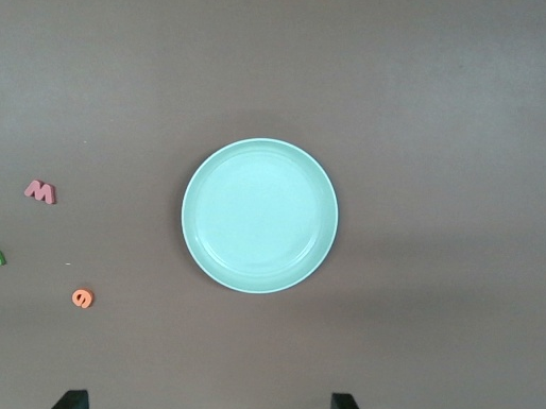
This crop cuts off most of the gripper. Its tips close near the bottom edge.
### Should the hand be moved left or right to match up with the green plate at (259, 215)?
Right.

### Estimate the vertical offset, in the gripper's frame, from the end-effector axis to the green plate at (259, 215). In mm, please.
Up 64mm.

